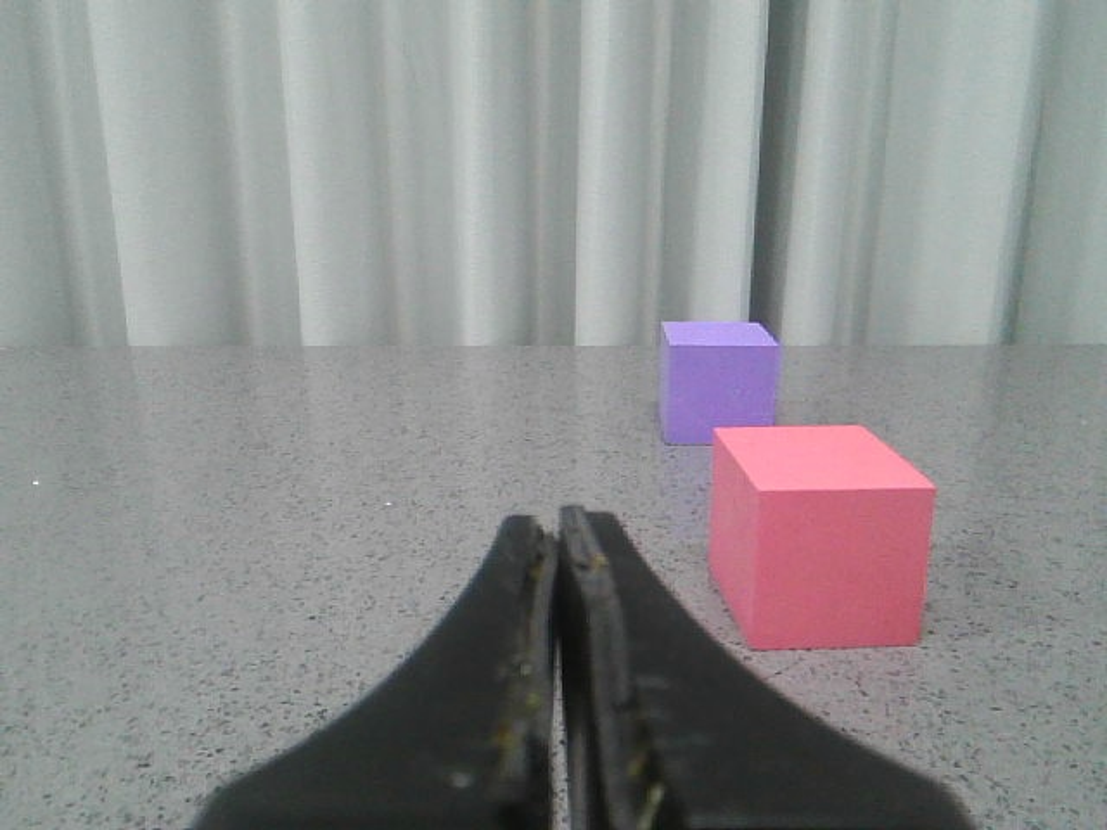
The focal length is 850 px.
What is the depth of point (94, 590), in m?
0.340
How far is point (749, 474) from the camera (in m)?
0.296
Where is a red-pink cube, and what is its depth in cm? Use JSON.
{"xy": [820, 535], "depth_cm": 28.8}
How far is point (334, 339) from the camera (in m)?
0.731
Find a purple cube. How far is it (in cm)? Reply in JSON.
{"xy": [718, 381], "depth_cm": 47.9}
